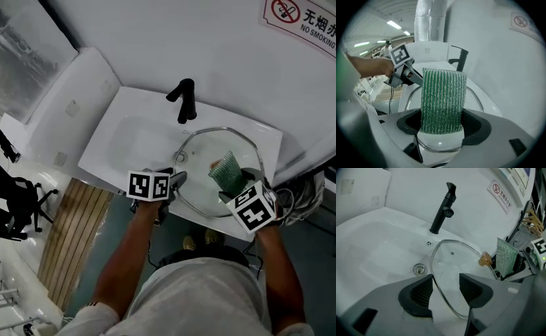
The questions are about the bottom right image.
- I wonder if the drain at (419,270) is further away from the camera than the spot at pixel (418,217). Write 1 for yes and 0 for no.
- 0
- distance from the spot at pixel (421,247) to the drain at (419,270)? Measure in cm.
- 10.5 centimeters
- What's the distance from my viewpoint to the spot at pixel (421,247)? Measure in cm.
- 25.6 centimeters
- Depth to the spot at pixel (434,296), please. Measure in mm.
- 209 millimeters
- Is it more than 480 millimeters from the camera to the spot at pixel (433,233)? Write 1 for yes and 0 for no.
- 0
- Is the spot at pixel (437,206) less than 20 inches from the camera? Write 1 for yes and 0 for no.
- 1
